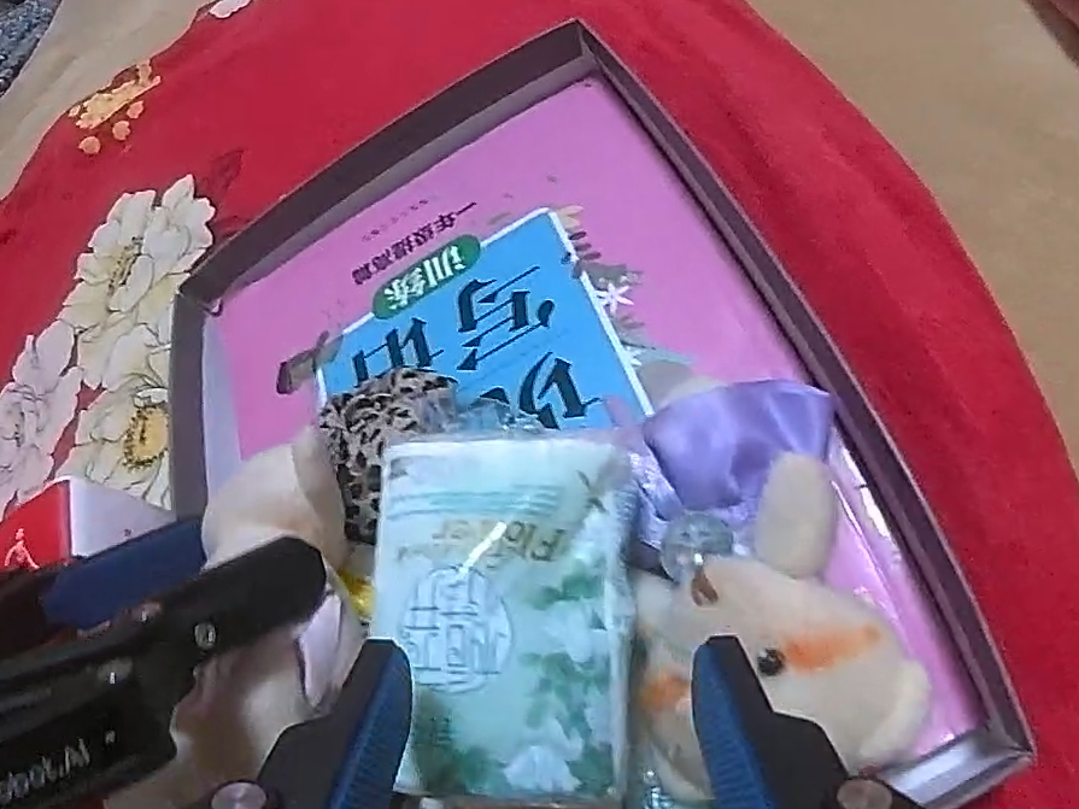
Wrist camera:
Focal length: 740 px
Jaw opening for the pale green tissue packet near (500, 534)?
Answer: 5.1 cm.
How long is the pale green tissue packet near (500, 534) please?
Answer: 7.2 cm.
What's the length of the vector from the pale green tissue packet near (500, 534) to the purple satin bow near (708, 452)?
Answer: 4.8 cm.
